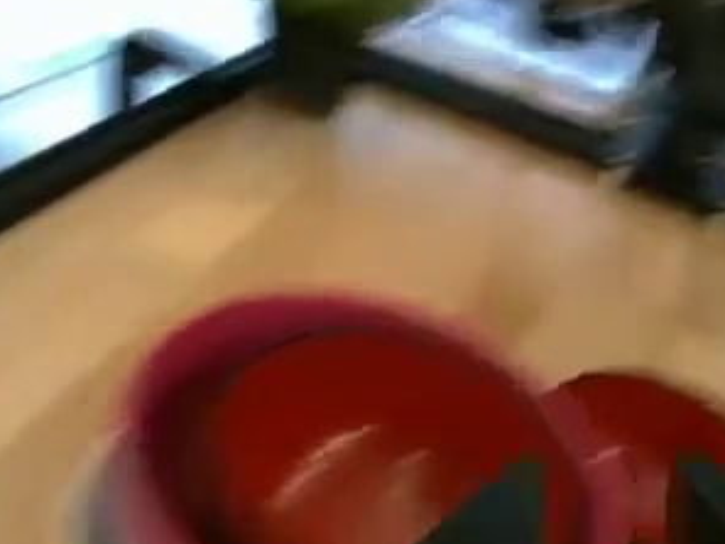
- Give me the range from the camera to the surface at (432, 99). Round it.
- 73 centimetres
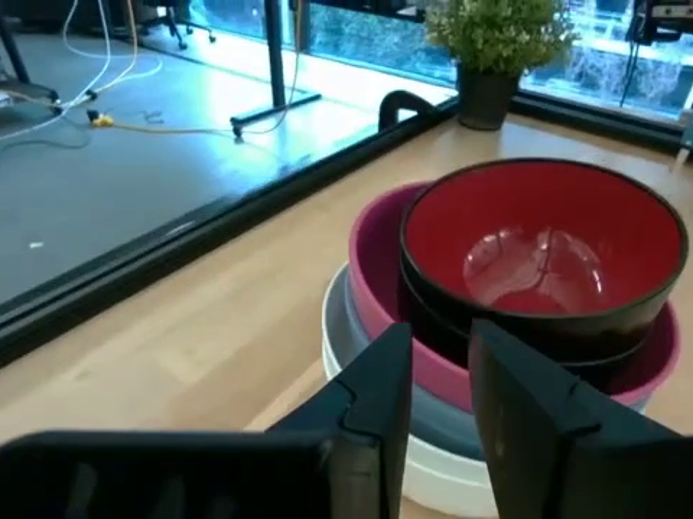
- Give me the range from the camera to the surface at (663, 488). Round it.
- 4 centimetres
